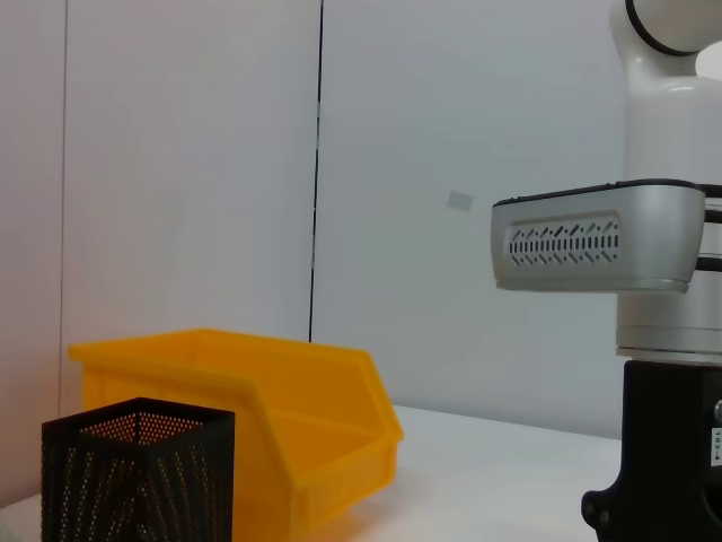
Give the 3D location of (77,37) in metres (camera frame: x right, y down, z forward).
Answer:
(-0.225, -0.192, 0.567)

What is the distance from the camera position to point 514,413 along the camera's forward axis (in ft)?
2.689

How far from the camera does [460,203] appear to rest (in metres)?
0.834

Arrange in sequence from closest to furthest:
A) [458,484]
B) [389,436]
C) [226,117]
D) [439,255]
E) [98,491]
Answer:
[98,491], [389,436], [458,484], [226,117], [439,255]

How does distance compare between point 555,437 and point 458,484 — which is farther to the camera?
point 555,437

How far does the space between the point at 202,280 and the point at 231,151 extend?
14.7 centimetres

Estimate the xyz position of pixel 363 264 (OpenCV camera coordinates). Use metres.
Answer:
(0.014, -0.011, 0.888)

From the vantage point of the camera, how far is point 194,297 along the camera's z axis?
0.712m

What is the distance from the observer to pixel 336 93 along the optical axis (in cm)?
89.0

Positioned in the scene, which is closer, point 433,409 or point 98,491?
point 98,491

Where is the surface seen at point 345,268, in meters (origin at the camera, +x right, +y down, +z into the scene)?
(-0.010, -0.007, 0.898)

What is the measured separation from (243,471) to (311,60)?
605 mm

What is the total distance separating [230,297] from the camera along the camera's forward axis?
76.6 centimetres

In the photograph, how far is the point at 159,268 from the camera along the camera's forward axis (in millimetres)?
664

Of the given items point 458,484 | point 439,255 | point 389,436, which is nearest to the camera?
point 389,436

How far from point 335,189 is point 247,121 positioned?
16.6 cm

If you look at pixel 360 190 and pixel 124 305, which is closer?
pixel 124 305

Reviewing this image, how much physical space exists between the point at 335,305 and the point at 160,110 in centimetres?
35.8

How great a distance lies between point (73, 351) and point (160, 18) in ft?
1.079

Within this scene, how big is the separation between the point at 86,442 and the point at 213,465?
0.066 m

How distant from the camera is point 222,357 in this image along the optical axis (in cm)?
60.4

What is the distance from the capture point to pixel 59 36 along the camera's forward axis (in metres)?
0.552

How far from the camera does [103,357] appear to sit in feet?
1.632
